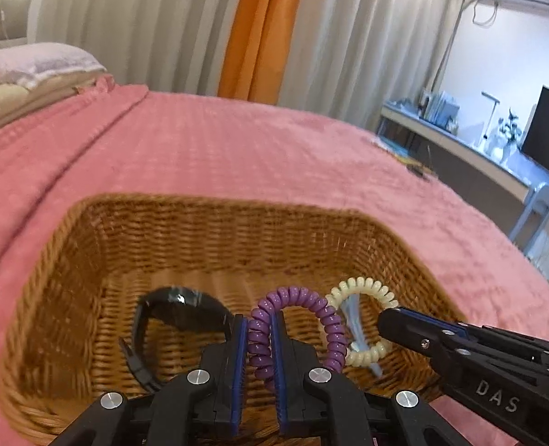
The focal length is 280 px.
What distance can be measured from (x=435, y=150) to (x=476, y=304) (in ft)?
6.179

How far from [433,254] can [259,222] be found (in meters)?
0.295

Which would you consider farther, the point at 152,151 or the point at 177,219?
the point at 152,151

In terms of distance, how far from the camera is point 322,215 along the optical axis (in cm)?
26.2

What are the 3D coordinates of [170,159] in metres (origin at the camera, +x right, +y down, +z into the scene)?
(-0.169, -0.108, 0.435)

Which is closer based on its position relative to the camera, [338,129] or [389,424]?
[389,424]

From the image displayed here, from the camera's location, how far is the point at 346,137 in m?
1.028

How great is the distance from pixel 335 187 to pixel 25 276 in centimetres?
46.6

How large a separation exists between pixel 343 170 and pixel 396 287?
0.412m

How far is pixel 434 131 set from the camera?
155.1 centimetres

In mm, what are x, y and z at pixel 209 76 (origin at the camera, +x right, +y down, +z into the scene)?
(-410, -978, 1639)

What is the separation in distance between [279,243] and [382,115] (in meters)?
2.220

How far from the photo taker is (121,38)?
4.344 ft

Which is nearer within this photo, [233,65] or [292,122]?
[292,122]

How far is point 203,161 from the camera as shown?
45.4 cm

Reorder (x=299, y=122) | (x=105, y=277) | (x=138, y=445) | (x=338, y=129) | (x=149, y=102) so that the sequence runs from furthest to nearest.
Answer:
(x=338, y=129), (x=299, y=122), (x=149, y=102), (x=105, y=277), (x=138, y=445)

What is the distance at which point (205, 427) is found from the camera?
5.8 centimetres

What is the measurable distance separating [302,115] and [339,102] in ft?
3.192

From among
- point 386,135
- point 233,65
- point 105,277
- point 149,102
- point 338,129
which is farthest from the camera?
point 386,135

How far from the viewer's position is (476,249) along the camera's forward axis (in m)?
0.464

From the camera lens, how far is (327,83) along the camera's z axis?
187.9 cm

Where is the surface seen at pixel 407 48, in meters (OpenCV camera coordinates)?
(1.093, -1.457, 1.794)

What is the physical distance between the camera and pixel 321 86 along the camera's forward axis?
1.902m
